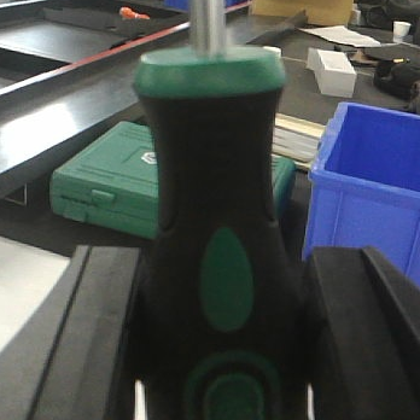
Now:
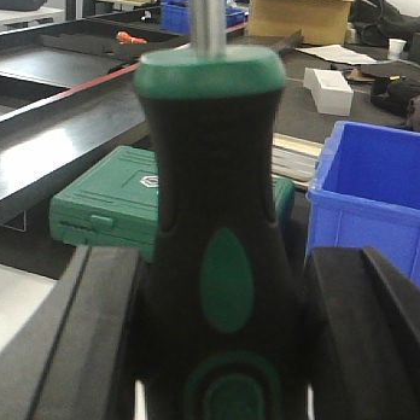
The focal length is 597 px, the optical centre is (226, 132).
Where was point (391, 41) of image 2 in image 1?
[396, 24]
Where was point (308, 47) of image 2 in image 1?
[312, 28]
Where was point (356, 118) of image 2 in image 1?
[359, 100]
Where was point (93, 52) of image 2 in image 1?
[96, 27]
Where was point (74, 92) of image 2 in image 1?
[76, 66]
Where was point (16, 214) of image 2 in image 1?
[17, 187]
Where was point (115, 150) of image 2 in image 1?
[117, 125]
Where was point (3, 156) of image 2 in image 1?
[4, 129]
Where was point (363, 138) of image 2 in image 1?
[366, 120]
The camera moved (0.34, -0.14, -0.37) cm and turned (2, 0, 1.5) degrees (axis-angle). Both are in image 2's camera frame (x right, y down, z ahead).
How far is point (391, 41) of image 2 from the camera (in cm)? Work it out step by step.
Match in image 1: (396, 24)
Lens distortion: small
With the camera's turn undone = (396, 24) rotated by (-2, 0, -1.5) degrees = (392, 41)
Shift in x = 392 − 391 = 1 px, too small to triangulate
Depth by eye ≈ 257.0 cm
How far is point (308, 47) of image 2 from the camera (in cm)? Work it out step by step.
Match in image 1: (312, 28)
Lens distortion: small
With the camera's turn undone = (312, 28) rotated by (-2, 0, -1.5) degrees = (309, 47)
Shift in x = 309 − 308 = 1 px, too small to triangulate
Depth by eye ≈ 264.9 cm
